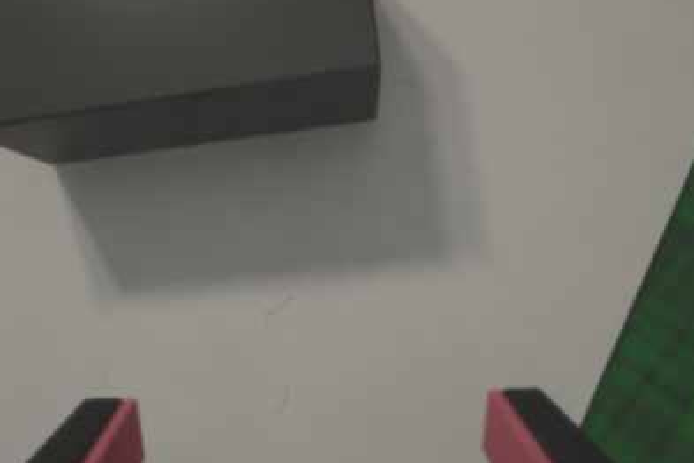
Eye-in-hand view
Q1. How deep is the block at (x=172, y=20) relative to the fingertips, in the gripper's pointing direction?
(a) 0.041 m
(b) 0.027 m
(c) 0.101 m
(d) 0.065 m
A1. b

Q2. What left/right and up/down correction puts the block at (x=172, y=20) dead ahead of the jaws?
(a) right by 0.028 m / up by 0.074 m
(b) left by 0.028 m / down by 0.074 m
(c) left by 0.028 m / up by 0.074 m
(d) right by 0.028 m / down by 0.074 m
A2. c

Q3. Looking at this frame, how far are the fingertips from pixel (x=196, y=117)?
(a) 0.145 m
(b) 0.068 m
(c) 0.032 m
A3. b

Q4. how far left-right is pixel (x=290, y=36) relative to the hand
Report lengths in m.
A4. left by 0.004 m

